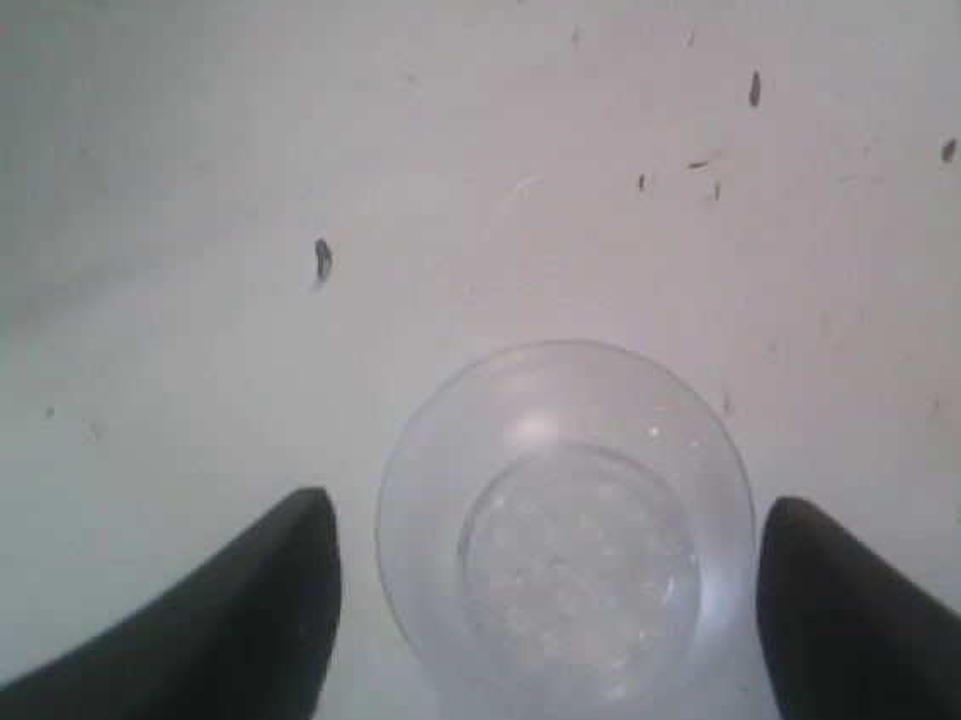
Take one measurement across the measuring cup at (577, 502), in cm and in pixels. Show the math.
True size ≈ 9.2 cm
Edge pixels: (498, 706), (635, 354)
Size in the image = √((635 − 498)² + (706 − 354)²) = 378 px
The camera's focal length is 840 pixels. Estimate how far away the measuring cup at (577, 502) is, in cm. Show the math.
Distance = focal length × true size / size in the image = 840 × 9.2 / 378 = 20.4 cm
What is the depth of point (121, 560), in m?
0.205
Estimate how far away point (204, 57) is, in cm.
21.2
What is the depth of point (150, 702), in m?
0.068
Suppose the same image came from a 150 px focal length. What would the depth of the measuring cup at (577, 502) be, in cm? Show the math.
Distance = focal length × true size / size in the image = 150 × 9.2 / 378 = 3.7 cm
